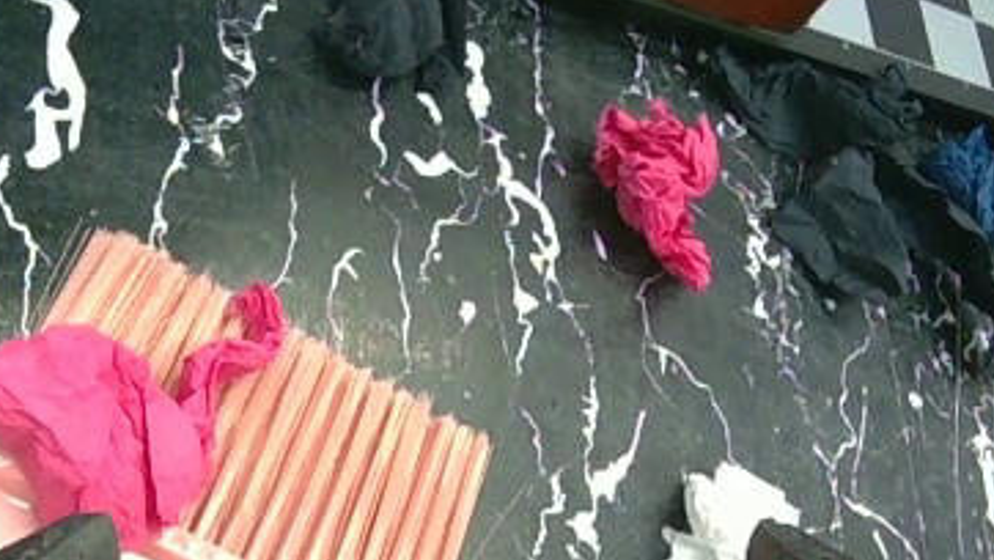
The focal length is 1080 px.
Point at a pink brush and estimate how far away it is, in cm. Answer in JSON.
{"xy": [286, 544], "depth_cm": 25.9}
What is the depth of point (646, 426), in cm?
33.4
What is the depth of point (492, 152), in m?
0.339
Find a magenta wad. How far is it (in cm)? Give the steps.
Pixel: (94, 421)
Opposite edges: (119, 342), (156, 536)
Size in the image = sqrt((156 - 119)**2 + (536 - 342)**2) = 197 px
True size ~ 4.5 cm
Depth = focal length * true size / size in the image = 1080 * 4.5 / 197 = 24.7 cm
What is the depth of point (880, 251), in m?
0.383
